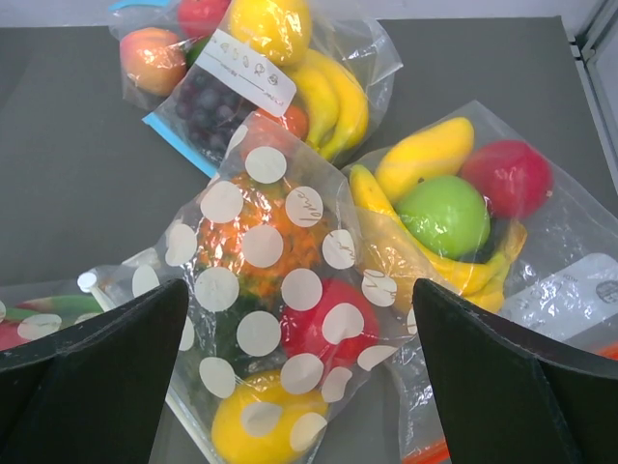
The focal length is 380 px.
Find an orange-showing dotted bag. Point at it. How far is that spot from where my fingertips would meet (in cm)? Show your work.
Where the fingertips would meet: at (299, 286), depth ≈ 14.9 cm
Orange-showing dotted bag: at (262, 246), depth ≈ 26.5 cm
Forward = object depth − fingertip depth = 26.5 − 14.9 = 11.6 cm
Right of the fingertips ≈ -2.9 cm
Down from the fingertips ≈ -1.2 cm
Distance = √(forward² + right² + down²) = √(11.6² + (-2.9)² + (-1.2)²) = 12.0 cm
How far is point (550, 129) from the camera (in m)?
0.43
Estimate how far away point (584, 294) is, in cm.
32.9
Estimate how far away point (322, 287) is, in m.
0.26
